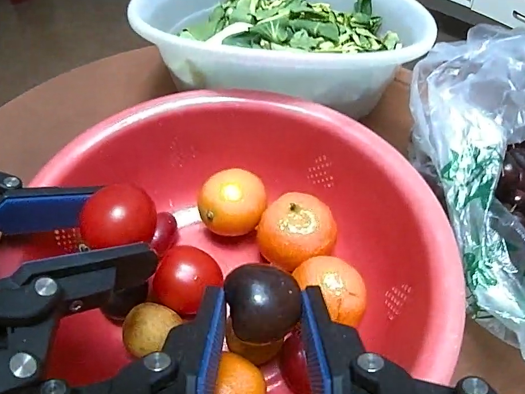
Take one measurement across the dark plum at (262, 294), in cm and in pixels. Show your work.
True size ~ 2.7 cm
Edge pixels: (262, 264), (262, 343)
Apparent size = 343 - 264 = 79 px
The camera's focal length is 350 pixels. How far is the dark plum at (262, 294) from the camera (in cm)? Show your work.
Depth = focal length * true size / apparent size = 350 * 2.7 / 79 = 12.0 cm
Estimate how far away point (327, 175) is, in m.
0.180
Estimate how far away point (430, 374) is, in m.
0.098
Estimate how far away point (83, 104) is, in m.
0.271
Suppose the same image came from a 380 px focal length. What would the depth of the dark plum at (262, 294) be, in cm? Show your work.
Depth = focal length * true size / apparent size = 380 * 2.7 / 79 = 13.0 cm
